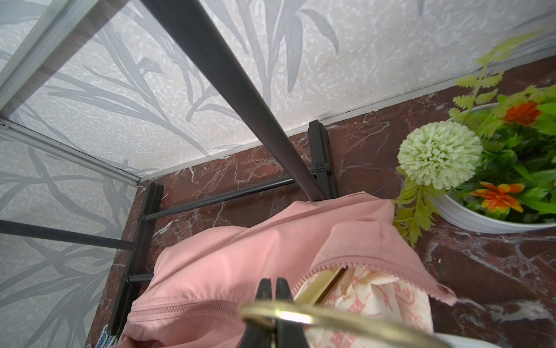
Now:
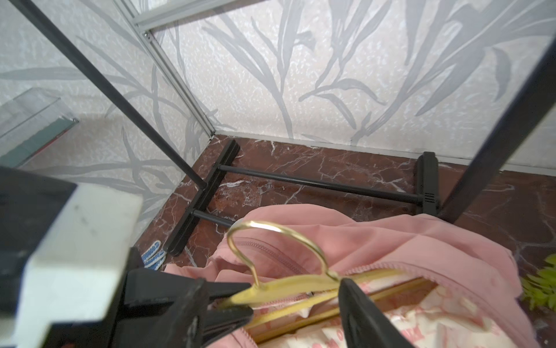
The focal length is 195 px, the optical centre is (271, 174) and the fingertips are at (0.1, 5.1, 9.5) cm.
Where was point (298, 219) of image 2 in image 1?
[187, 257]
